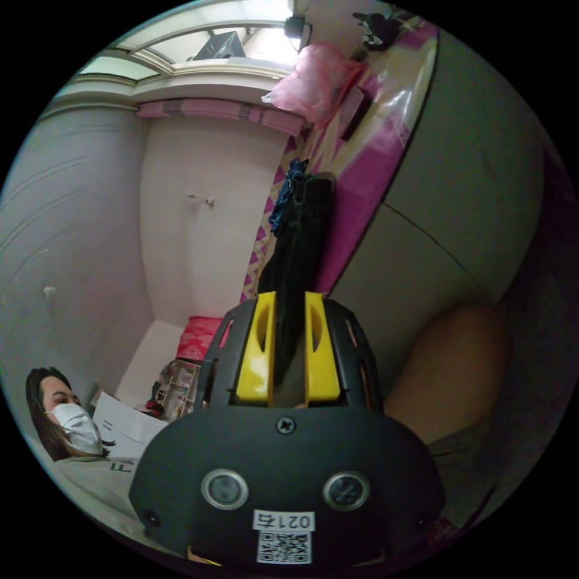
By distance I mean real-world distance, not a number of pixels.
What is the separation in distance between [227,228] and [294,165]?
6.117 feet

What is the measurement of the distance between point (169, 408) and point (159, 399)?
0.219m

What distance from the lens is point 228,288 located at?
2.773m

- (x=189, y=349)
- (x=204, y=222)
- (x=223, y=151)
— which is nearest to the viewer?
(x=223, y=151)

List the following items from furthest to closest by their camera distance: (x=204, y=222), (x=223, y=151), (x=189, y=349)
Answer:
(x=189, y=349)
(x=204, y=222)
(x=223, y=151)

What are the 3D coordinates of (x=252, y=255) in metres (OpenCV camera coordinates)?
(-0.584, -0.593, 2.408)

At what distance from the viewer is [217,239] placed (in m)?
2.248

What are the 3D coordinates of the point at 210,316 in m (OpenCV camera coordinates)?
(-1.633, 0.386, 3.176)

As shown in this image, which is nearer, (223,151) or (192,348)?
(223,151)

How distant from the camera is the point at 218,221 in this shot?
2084 mm

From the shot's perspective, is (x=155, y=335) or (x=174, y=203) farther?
(x=155, y=335)

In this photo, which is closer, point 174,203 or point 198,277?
point 174,203

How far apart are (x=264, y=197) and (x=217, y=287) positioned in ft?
5.371

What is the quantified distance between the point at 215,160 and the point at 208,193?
439mm

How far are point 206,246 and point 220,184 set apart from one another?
0.919 meters

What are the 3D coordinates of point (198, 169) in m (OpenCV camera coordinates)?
(-1.181, -1.587, 1.631)

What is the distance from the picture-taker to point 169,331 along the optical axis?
10.421ft

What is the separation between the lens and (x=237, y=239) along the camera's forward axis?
226.0 centimetres

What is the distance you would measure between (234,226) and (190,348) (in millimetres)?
2242

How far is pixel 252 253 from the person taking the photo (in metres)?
2.389

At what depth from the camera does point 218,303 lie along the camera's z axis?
2.971 metres

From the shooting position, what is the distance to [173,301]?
9.626 ft

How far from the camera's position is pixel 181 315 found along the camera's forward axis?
10.373ft
